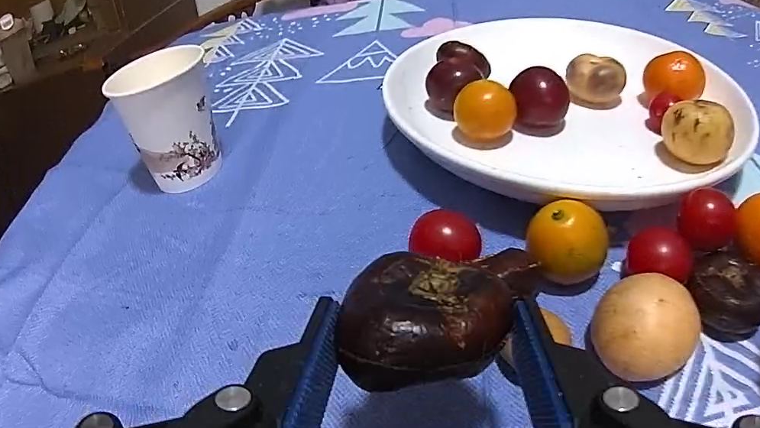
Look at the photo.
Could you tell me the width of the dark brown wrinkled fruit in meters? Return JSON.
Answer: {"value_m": 0.042}
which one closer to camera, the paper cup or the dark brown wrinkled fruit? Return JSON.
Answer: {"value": "dark brown wrinkled fruit"}
